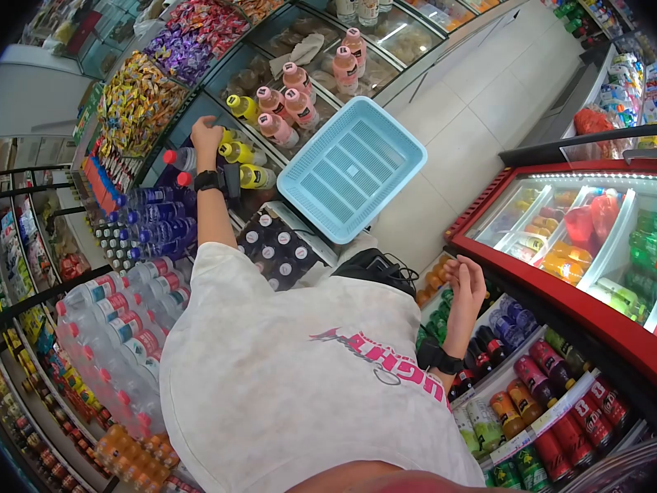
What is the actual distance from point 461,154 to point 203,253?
4.998ft

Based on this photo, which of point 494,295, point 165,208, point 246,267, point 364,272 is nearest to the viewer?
point 246,267

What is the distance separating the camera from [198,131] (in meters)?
0.432

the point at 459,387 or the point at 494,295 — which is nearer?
the point at 459,387

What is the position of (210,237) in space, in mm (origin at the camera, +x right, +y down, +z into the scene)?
(-205, -16, 407)

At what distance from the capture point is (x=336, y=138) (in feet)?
2.229

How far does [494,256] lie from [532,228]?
0.300 meters

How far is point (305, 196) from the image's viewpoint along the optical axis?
69.4cm

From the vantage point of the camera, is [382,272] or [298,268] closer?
[382,272]

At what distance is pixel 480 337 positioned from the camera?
75.6 centimetres

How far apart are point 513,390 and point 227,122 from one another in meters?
1.355

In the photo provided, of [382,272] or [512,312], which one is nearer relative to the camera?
[382,272]

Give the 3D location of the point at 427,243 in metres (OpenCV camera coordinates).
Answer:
(0.607, -0.021, 1.469)

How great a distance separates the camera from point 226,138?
0.559 metres

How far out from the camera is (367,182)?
2.298 ft

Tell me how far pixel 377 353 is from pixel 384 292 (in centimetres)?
21.8

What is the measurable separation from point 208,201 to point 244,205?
426mm

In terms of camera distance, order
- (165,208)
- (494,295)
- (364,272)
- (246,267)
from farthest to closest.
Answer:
(494,295), (165,208), (364,272), (246,267)

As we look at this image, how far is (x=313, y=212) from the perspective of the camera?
67.4 centimetres

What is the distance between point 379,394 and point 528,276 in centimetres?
71.5

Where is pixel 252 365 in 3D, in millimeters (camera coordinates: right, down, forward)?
(-69, 105, 201)

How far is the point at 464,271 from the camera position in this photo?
0.419 m

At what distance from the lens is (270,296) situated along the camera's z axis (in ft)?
1.026
